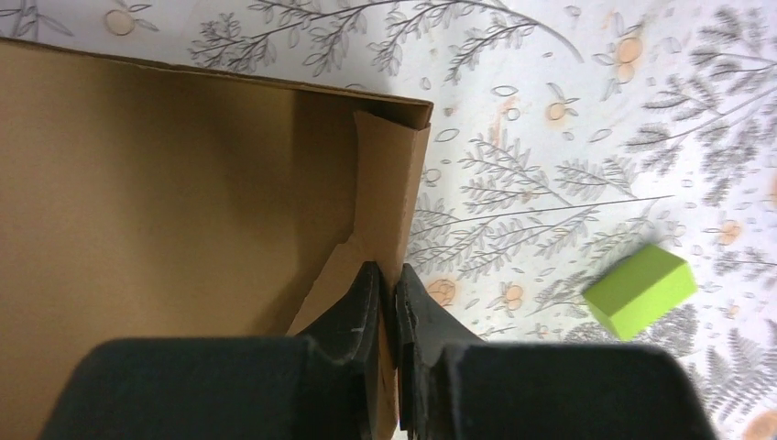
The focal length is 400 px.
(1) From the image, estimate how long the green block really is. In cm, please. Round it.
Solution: 5
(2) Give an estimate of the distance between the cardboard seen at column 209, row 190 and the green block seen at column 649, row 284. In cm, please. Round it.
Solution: 22
